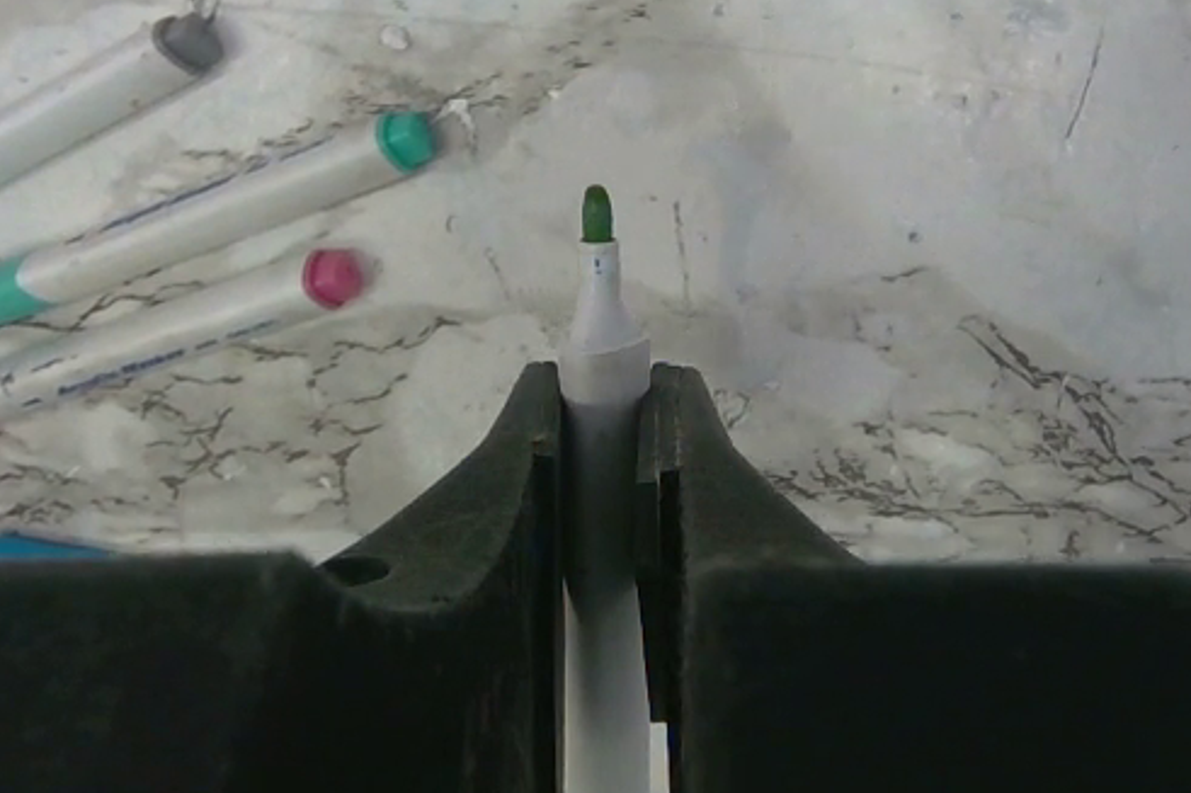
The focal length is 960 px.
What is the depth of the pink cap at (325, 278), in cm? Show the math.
True size ≈ 1.2 cm
Edges: (304, 278), (365, 278)
Size in the image = 365 - 304 = 61 px
Distance = focal length · true size / size in the image = 960 · 1.2 / 61 = 18.9 cm
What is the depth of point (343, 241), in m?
0.201
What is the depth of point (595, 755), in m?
0.129
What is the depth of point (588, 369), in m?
0.132
